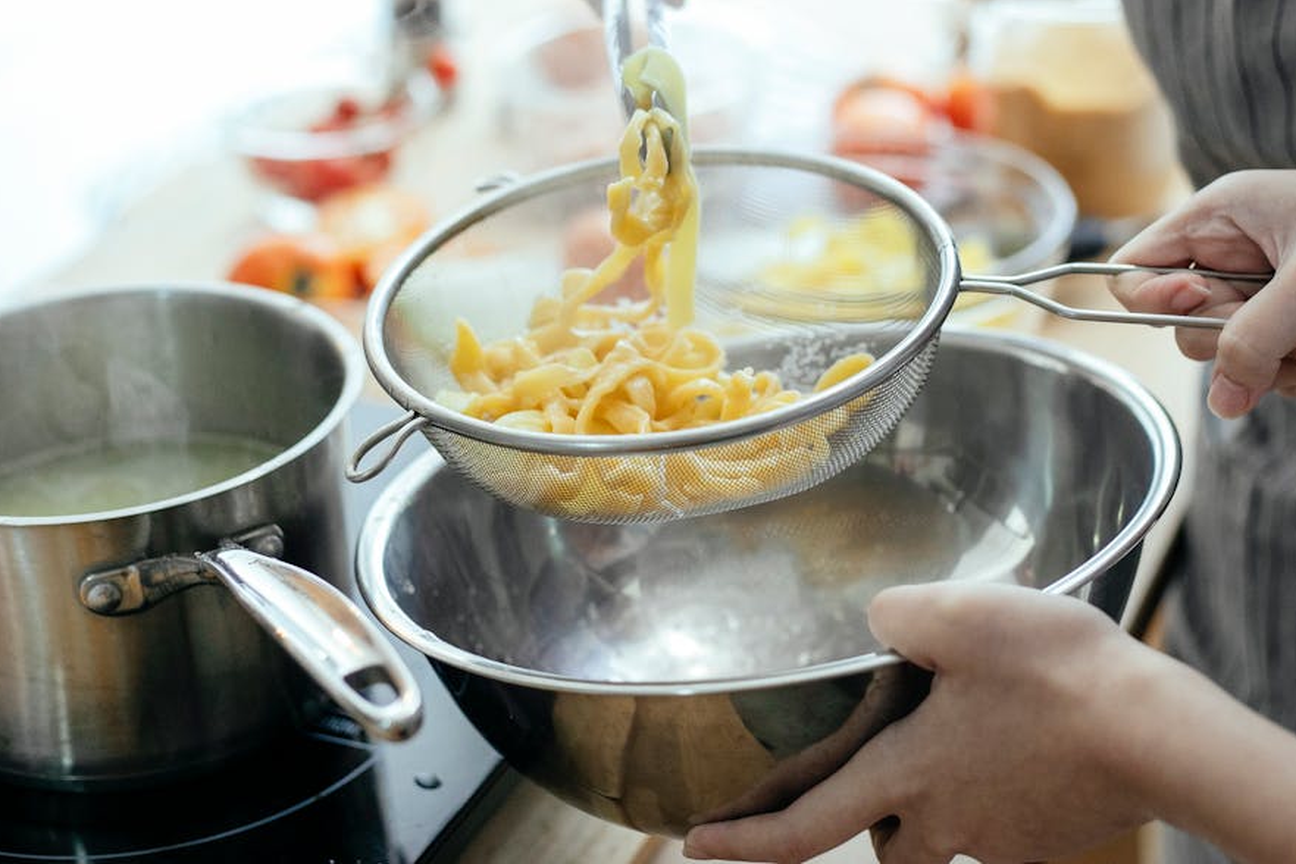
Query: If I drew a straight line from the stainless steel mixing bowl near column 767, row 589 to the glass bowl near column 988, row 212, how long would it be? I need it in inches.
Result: 16.6
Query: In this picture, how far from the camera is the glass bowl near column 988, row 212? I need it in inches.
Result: 51.9
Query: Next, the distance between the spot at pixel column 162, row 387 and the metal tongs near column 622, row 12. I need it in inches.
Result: 8.8
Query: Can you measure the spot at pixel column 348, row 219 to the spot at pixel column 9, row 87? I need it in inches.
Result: 21.1
